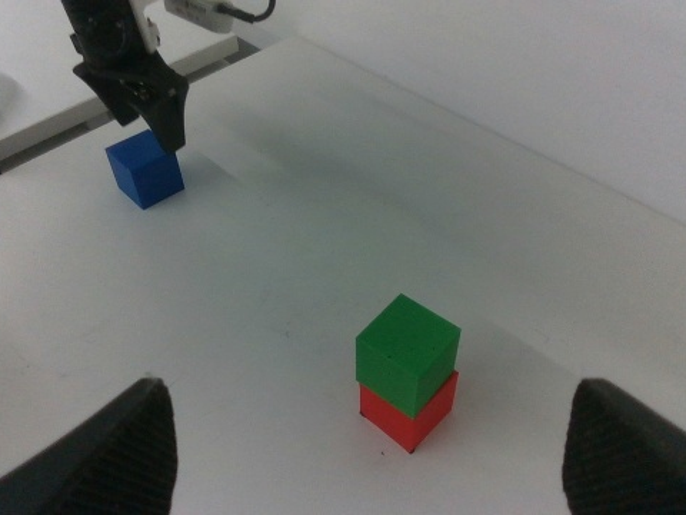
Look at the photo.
Tell the distance of the fingers tips to the green cube seen at (x=408, y=344). [inches] Leave out the unit.
Answer:
12
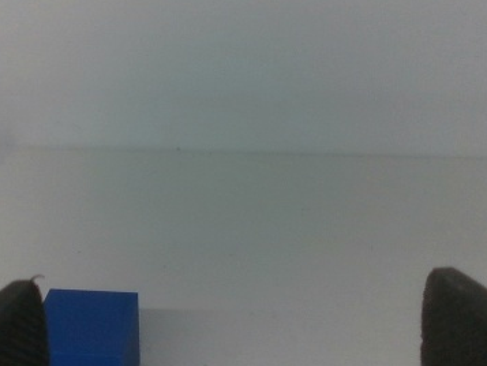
Tell the distance of the fingers tips to the blue cube. [inches] Leave out the unit.
Answer:
9
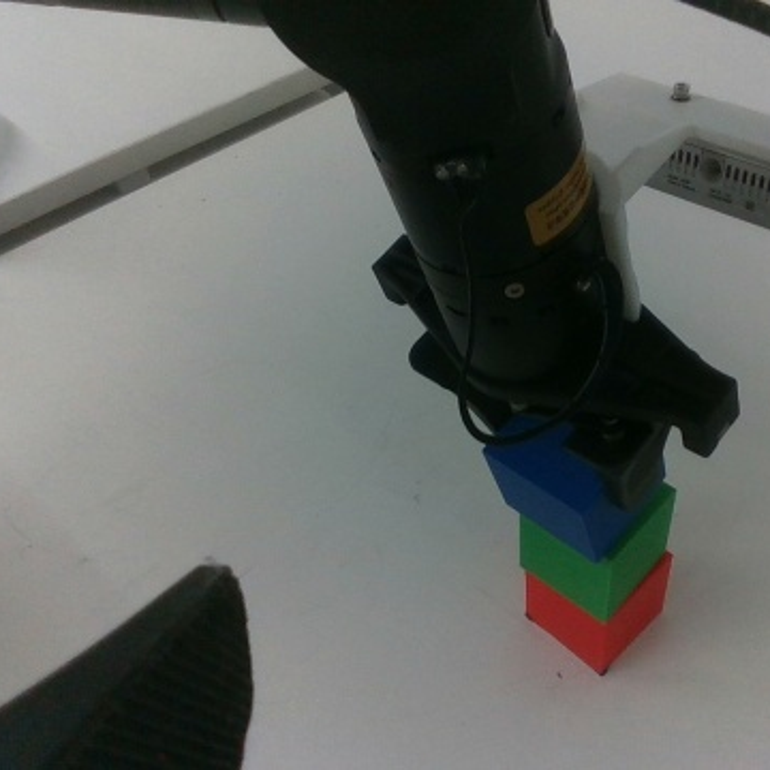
Tell the distance of the fingers tips to the green cube. [inches] Leave out the unit.
Answer:
12
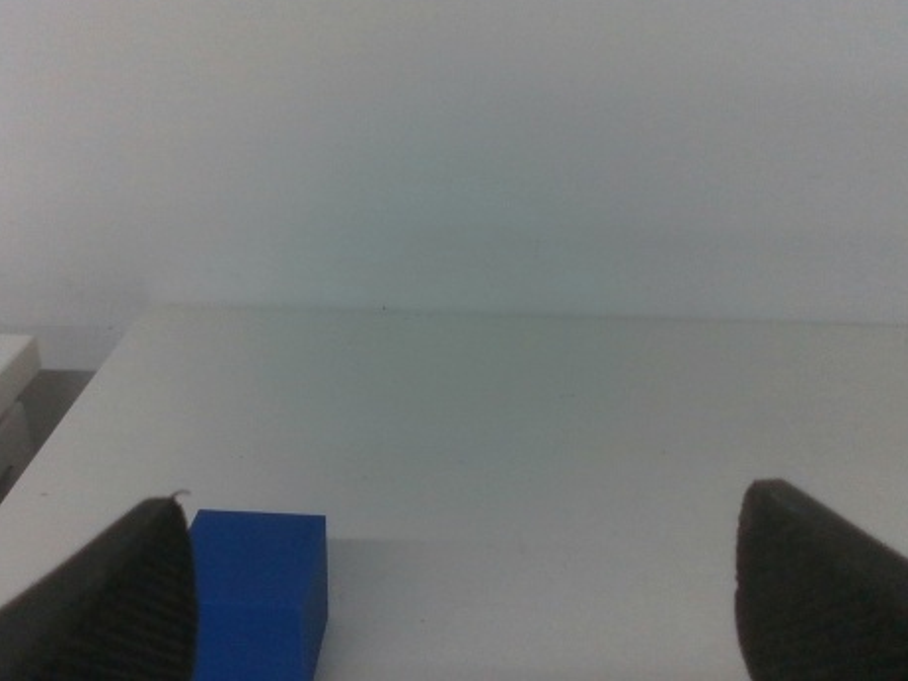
Tell the distance of the fingers tips to the blue cube. [inches] Leave out the unit.
Answer:
9
